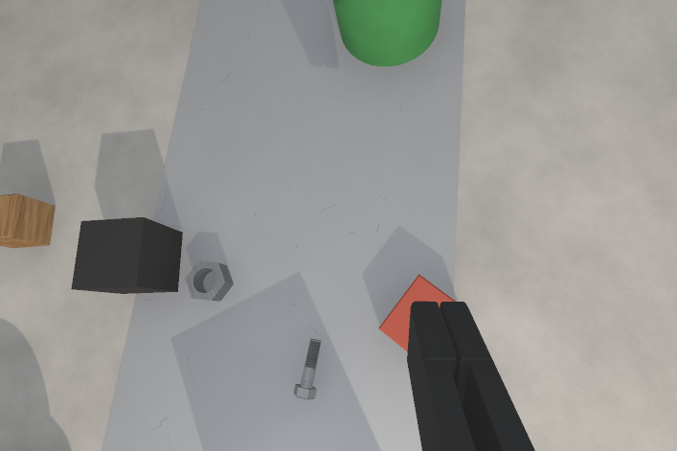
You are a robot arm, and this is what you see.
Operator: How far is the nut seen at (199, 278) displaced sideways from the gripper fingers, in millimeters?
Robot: 139 mm left.
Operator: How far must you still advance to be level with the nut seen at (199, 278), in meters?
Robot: Approx. 0.121 m.
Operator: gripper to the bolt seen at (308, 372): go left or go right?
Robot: Left.
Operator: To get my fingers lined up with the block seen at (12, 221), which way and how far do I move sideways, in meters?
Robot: 0.275 m left.
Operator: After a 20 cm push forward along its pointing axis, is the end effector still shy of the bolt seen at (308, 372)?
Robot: No.
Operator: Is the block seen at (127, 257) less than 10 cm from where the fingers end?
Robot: No.
